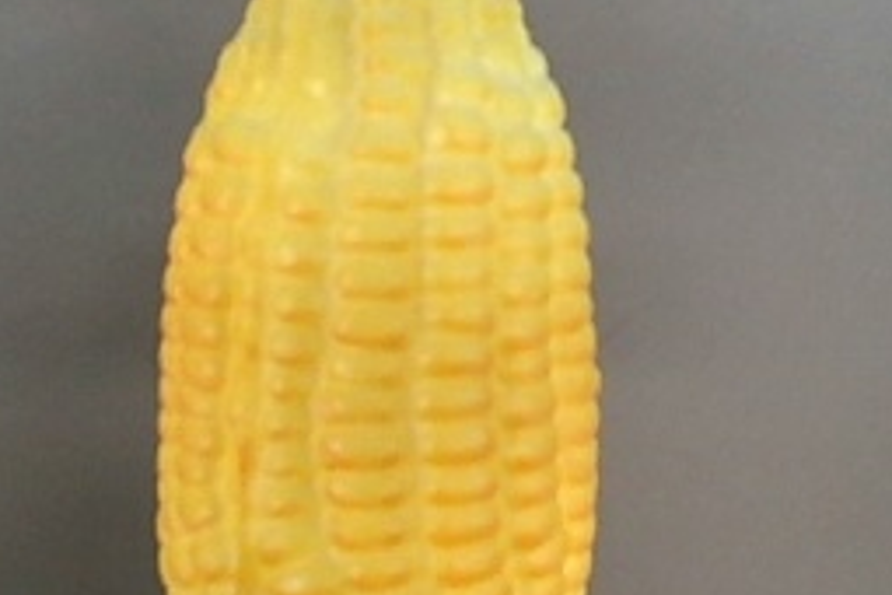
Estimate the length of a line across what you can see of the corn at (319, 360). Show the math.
Physical size ≈ 4.1 cm
Opposite edges: (162, 360), (592, 360)
Size in the image = 592 - 162 = 430 px
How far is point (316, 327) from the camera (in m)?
0.116
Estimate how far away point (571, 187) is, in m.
0.126
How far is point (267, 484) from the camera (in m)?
0.116
